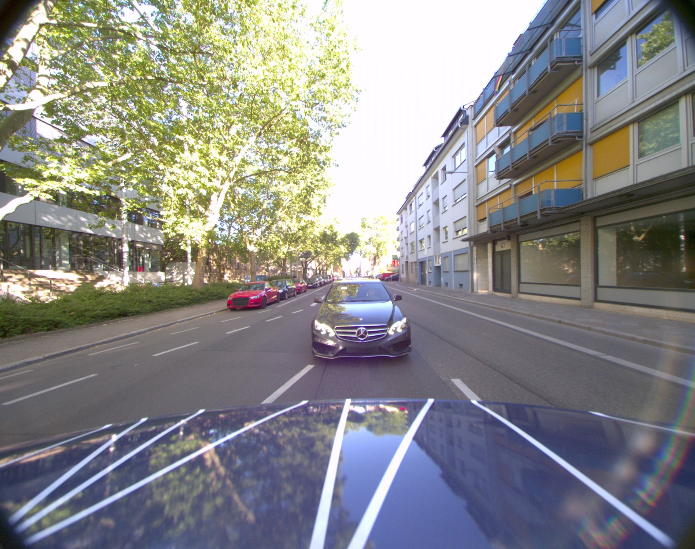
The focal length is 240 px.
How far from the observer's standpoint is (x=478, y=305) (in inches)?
488

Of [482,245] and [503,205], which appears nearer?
[503,205]

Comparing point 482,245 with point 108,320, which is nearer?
point 108,320

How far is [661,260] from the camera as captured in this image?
12719 millimetres

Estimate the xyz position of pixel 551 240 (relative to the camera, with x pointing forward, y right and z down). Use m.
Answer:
(11.14, 9.25, -1.68)

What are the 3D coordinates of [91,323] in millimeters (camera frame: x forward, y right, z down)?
(8209, -8654, 1544)

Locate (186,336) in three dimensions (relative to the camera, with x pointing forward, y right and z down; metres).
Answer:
(7.58, -5.05, 1.84)

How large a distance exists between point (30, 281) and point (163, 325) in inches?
329

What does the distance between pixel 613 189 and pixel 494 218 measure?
14.6 feet

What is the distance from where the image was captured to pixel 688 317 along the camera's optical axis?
640cm

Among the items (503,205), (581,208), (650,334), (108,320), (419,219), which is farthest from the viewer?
(419,219)

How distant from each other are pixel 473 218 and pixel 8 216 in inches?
826

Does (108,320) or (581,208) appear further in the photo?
(108,320)

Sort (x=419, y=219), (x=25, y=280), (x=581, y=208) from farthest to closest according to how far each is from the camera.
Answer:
(x=419, y=219)
(x=25, y=280)
(x=581, y=208)

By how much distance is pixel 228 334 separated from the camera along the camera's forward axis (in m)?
7.52

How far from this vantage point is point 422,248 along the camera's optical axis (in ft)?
104

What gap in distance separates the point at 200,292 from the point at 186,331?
6.77m

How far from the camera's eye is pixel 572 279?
502 inches

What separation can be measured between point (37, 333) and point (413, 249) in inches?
1379

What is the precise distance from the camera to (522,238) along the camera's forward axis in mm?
12534

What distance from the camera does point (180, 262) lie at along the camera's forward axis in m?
36.9

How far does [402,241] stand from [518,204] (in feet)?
104

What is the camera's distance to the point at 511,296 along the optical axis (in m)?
13.5
